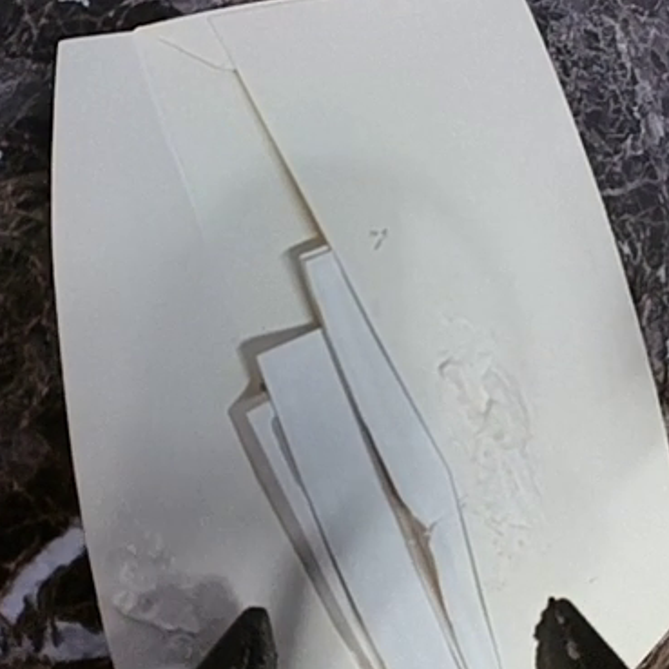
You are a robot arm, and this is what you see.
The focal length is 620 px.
Operator: Depth of the envelope at (383,124) from the viewer?
Robot: 13.5 centimeters
Operator: Could you work out how far sideways the hand has to go to line up with the envelope at (383,124)?
Robot: Left: 0.5 centimeters
Operator: by how far is the envelope at (383,124) above or below the gripper axis in the wrist cam image
Robot: Up: 6.9 centimeters
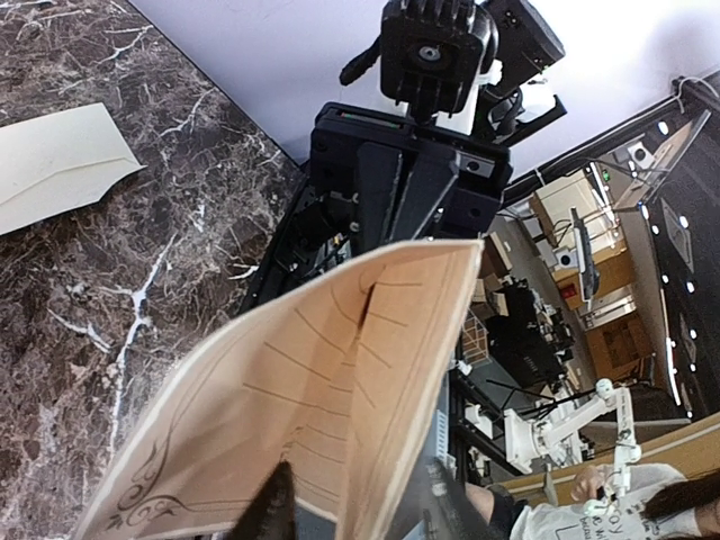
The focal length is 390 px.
Operator: Depth of the envelope at (63,158) from the viewer?
Robot: 33.2 centimeters
Operator: Could you work out how far sideways the hand has to go to line up with the envelope at (63,158)?
Robot: Left: 32.1 centimeters
Operator: by how far is the envelope at (63,158) above or below the gripper axis in the wrist cam image
Robot: Up: 6.7 centimeters
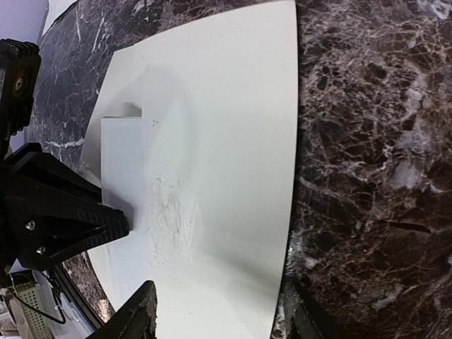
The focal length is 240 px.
Operator: Depth of the envelope at (192,131) from the viewer?
Robot: 12.1 centimeters
Operator: Could you work out how far sideways the hand has to go to line up with the envelope at (192,131)?
Robot: Left: 1.4 centimeters
Operator: by how far is the envelope at (192,131) above or below the gripper axis in the wrist cam image
Robot: Up: 5.3 centimeters
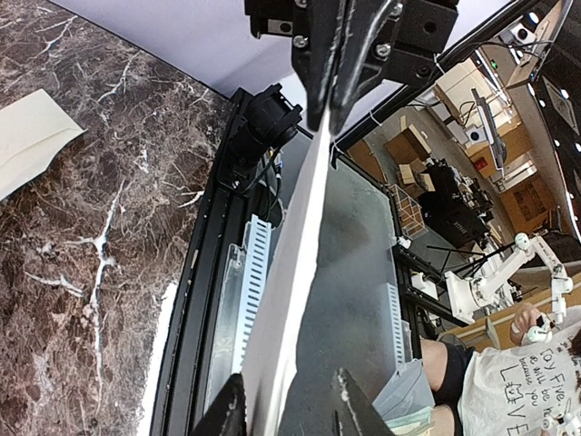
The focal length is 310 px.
Operator: Depth of the envelope at (37,127) from the viewer?
Robot: 32.0 centimeters
Operator: Could you work out how far sideways the hand has to go to line up with the envelope at (37,127)?
Robot: Left: 33.8 centimeters
Operator: by how far is the envelope at (37,127) above or below the gripper axis in the wrist cam image
Robot: Up: 7.1 centimeters
